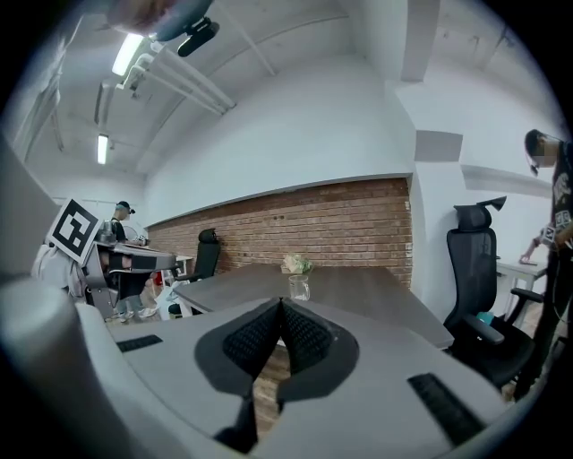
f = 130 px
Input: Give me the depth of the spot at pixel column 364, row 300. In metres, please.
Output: 0.47 m.
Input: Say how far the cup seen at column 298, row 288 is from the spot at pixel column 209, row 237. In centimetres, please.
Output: 124 cm.
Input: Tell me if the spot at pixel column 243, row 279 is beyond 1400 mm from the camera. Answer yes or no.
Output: No.
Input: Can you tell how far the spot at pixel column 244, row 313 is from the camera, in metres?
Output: 0.08 m.
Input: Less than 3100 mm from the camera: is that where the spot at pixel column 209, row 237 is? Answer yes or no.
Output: Yes.
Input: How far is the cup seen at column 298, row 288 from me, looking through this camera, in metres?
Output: 0.52 m.
